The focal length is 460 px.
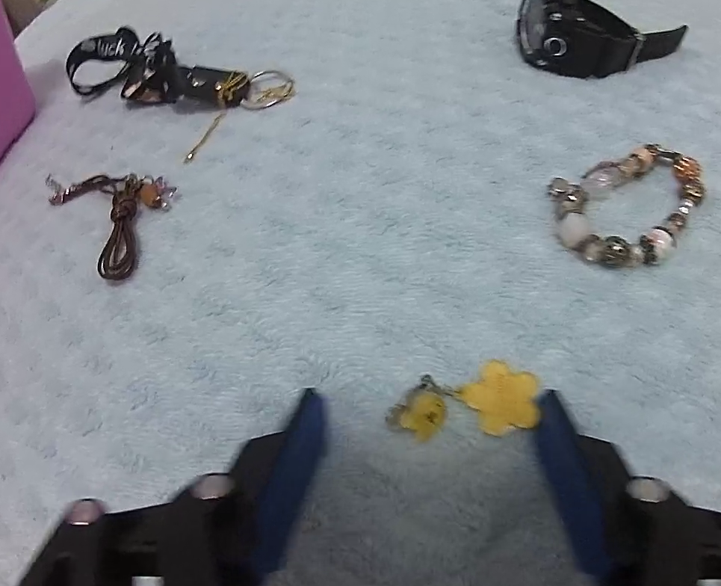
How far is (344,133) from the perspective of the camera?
0.610ft

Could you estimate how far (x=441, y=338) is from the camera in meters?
0.13

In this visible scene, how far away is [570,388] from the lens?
0.369ft

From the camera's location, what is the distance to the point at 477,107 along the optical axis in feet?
0.62

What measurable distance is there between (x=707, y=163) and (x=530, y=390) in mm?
143

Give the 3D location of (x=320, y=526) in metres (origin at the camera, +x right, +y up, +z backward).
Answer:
(-0.012, -0.057, -0.102)

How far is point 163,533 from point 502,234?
129 mm

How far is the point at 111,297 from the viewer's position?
0.15 metres

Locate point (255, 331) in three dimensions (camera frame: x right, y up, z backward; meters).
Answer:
(-0.032, -0.012, -0.136)

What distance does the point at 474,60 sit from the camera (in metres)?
0.21

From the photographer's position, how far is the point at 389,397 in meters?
0.12

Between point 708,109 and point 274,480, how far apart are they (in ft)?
0.85

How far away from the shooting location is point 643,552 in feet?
0.18

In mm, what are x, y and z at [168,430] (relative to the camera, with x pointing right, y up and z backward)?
(-57, -39, -121)

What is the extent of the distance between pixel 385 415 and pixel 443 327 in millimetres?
31

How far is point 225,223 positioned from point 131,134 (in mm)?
109

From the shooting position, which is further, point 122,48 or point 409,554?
point 122,48

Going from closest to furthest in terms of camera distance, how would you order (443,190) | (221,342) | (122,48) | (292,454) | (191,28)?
1. (292,454)
2. (221,342)
3. (443,190)
4. (122,48)
5. (191,28)

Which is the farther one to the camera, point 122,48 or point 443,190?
point 122,48

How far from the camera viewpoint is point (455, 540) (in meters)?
0.10

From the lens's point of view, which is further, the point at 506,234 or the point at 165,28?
the point at 165,28

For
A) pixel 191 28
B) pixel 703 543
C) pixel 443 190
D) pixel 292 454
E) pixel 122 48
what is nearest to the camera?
pixel 703 543

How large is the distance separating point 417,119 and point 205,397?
13.9cm
